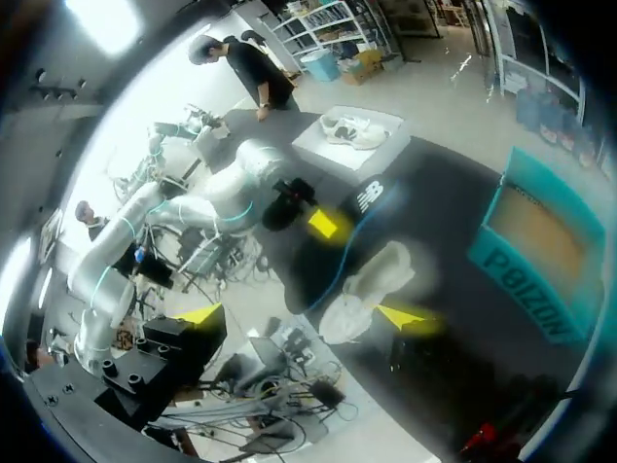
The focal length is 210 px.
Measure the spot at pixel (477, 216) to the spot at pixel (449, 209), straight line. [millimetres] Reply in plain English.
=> Just about 89 millimetres.
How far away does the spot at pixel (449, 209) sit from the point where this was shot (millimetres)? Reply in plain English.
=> 468 millimetres, roughly.
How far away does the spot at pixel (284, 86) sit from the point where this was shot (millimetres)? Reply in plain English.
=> 1259 millimetres.
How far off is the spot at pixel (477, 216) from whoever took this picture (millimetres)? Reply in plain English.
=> Close to 415 millimetres.
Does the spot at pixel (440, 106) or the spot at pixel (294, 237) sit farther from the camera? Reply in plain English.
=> The spot at pixel (440, 106).
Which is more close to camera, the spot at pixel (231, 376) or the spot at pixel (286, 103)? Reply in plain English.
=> The spot at pixel (231, 376) is the nearer one.
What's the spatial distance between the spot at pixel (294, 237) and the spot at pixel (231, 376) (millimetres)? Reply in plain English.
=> About 1000 millimetres.
